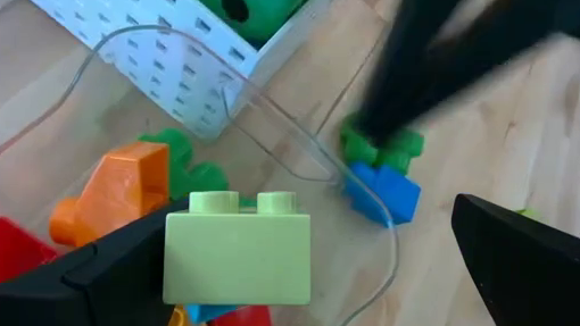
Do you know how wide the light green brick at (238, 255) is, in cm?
3.2 centimeters

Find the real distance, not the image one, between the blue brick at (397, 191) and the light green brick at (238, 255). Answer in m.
0.224 meters

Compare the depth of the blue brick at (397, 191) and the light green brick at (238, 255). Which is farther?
the blue brick

